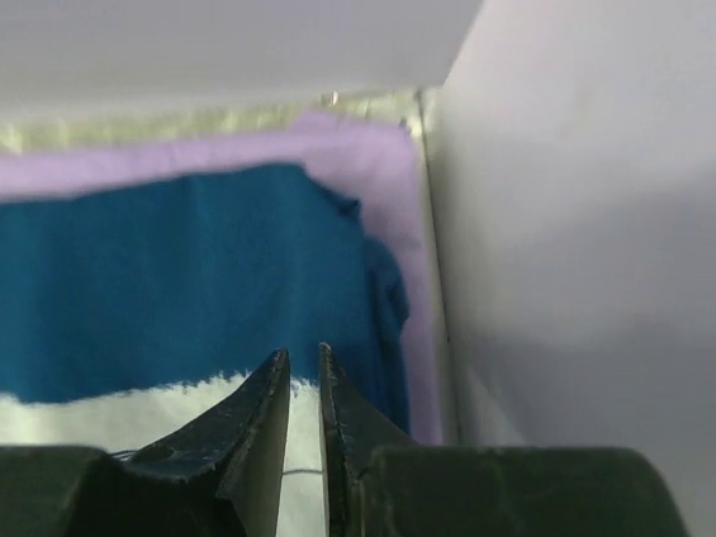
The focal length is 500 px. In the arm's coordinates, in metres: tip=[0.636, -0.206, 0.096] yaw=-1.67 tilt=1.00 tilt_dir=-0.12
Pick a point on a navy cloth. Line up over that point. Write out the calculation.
Navy cloth: at (146, 285)
Spot straight below the gripper: (302, 363)
Error right in the picture ≈ -0.056 m
Error up in the picture ≈ 0.027 m
Picture right, in the arm's axes = (cos(yaw), sin(yaw)) = (cos(-1.67), sin(-1.67)) = (-0.099, -0.995)
Picture up, in the arm's axes = (-sin(yaw), cos(yaw)) = (0.995, -0.099)
Move = error right · picture right + error up · picture up = -0.056 · (-0.099, -0.995) + 0.027 · (0.995, -0.099) = (0.032, 0.053) m
Target = tip + move = (0.636, -0.206) + (0.032, 0.053) = (0.668, -0.153) m
Distance to move = √(0.032² + 0.053²) = 0.062 m
Lined up already (within 0.02 m)? 0.062 ≥ 0.02, so no
